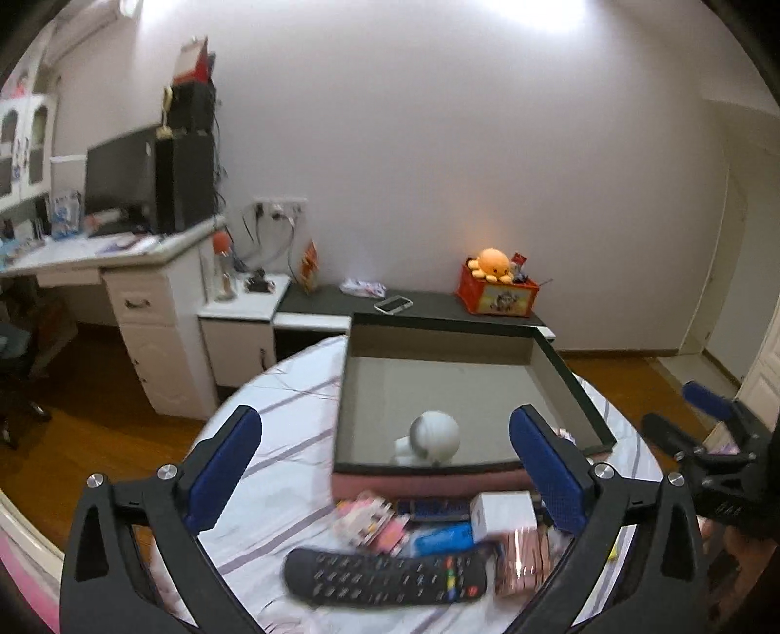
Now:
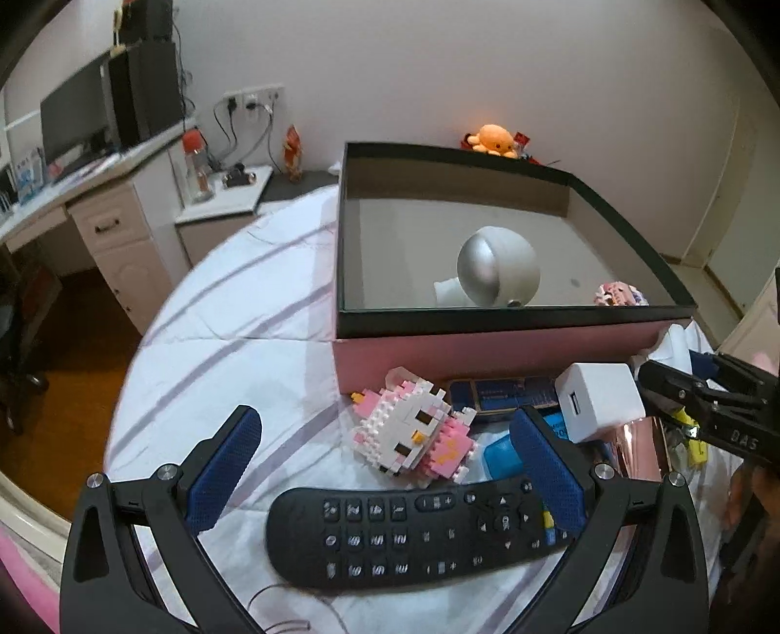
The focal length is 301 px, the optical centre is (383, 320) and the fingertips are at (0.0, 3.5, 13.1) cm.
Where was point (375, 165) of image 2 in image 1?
[372, 331]
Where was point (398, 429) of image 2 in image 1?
[361, 522]
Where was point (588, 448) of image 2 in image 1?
[490, 545]
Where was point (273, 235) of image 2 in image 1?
[294, 382]
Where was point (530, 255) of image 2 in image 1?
[453, 431]
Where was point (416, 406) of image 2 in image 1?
[373, 511]
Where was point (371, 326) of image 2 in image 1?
[351, 469]
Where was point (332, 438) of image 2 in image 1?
[325, 523]
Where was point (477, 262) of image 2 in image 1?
[417, 436]
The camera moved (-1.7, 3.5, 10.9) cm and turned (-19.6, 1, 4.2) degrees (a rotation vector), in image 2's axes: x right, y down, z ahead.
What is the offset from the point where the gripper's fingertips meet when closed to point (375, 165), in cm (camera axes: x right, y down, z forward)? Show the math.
In image 1: (372, 331)
Lens distortion: too large to triangulate
Depth ≈ 27.8 cm
Right of the camera ≈ -0.8 cm
Down from the camera ≈ -15.9 cm
From the fingertips = (right, down, depth) - fingertips = (-0.8, -15.9, 27.8) - (0.0, 3.5, 13.1) = (-0.8, -19.4, 14.7) cm
Between the fingers? no
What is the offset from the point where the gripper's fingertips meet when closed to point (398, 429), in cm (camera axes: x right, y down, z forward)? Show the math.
In image 1: (361, 522)
Lens distortion: too large to triangulate
Depth ≈ 11.5 cm
Right of the camera ≈ 0.6 cm
Down from the camera ≈ 4.4 cm
From the fingertips = (right, down, depth) - fingertips = (0.6, 4.4, 11.5) - (0.0, 3.5, 13.1) = (0.6, 0.9, -1.6) cm
Between the fingers? yes
